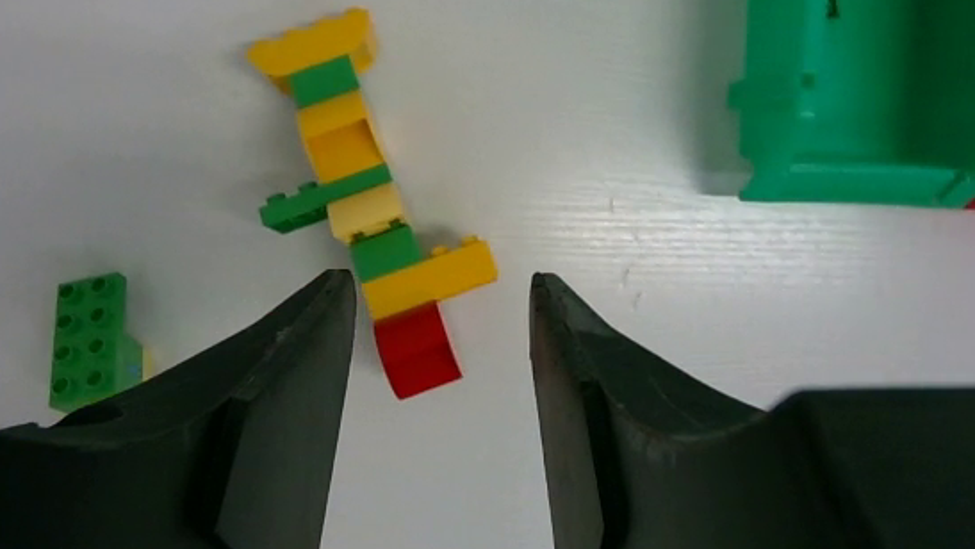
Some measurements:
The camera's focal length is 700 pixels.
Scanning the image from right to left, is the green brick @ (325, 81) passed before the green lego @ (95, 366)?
yes
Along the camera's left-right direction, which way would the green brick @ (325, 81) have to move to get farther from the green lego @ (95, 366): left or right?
right
